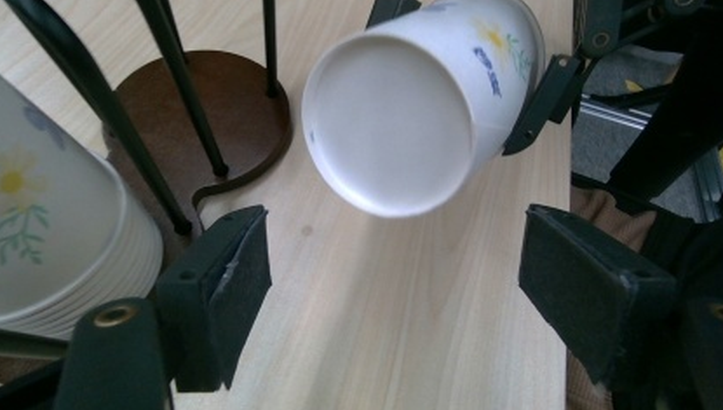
[INFO] camera range gap the spot at pixel x=662, y=164 over the spot at pixel x=500, y=135 (m): 0.289
[INFO] camera-to-spot at pixel x=436, y=164 distance (m): 0.105
[INFO] the spot at pixel x=265, y=278 observed depth (m): 0.100
[INFO] distance from the spot at pixel x=33, y=217 to the spot at pixel x=500, y=135 (m): 0.138
[INFO] spatial distance the spot at pixel x=662, y=164 to the spot at pixel x=16, y=82 (m): 0.566
[INFO] the spot at pixel x=16, y=82 z-depth (m): 0.233
[INFO] depth difference (the spot at pixel x=33, y=217 farther than the spot at pixel x=189, y=386) (m): 0.036
